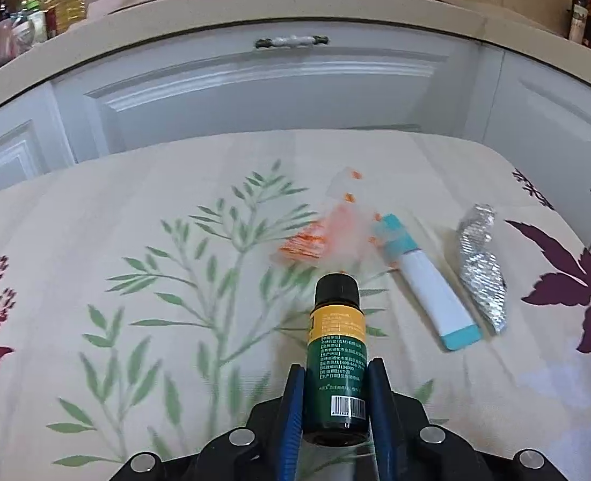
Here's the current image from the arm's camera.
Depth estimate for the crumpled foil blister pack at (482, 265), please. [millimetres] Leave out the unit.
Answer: 157
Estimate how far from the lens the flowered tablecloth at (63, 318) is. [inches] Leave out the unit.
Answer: 6.2
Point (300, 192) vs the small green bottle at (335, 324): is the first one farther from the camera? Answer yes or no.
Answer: yes
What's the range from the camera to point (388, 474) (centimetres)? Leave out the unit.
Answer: 5.9
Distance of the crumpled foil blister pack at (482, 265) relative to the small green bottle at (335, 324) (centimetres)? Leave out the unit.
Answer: 9.7
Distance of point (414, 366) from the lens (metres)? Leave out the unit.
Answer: 0.128
